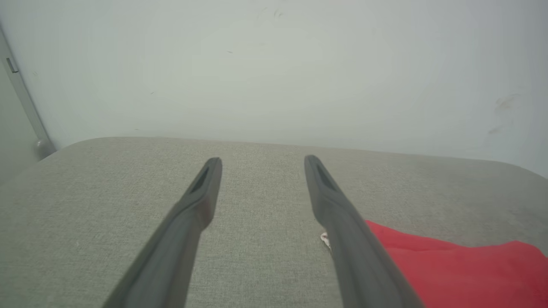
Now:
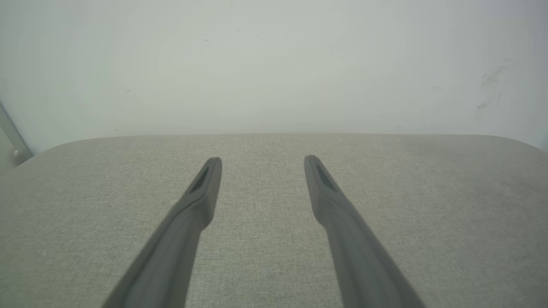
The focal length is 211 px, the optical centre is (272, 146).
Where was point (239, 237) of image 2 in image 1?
[256, 243]
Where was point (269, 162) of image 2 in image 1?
[284, 173]
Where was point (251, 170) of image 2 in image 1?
[267, 180]
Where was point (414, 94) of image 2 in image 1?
[425, 116]
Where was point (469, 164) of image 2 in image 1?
[476, 190]
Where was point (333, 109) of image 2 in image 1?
[345, 124]
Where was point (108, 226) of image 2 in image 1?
[136, 222]
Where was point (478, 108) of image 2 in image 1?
[489, 133]
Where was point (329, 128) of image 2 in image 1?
[340, 143]
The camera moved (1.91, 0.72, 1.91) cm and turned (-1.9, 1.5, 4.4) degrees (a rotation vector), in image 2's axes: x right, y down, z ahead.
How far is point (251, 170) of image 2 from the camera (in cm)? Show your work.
Match in image 1: (267, 180)
Lens distortion: small
Without the rotation = (267, 180) rotated by (1.9, -1.5, -4.4) degrees = (264, 173)
Shift in x = 264 − 251 = 13 px
Pixels from centre = 264 − 272 = -8 px
Depth = (focal length × move right − pixels from centre × move ahead) ÷ shift = (211 × 1.91 − (-8) × 1.91) ÷ 13 = (403.01 − (-15.28)) ÷ 13 = 418.29 ÷ 13 = 32.2 cm
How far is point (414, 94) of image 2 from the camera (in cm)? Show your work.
Match in image 1: (425, 116)
Lens distortion: small
Without the rotation = (425, 116) rotated by (1.9, -1.5, -4.4) degrees = (415, 98)
Shift in y = 98 − 94 = 4 px, too small to triangulate
Depth by eye ≈ 61.1 cm
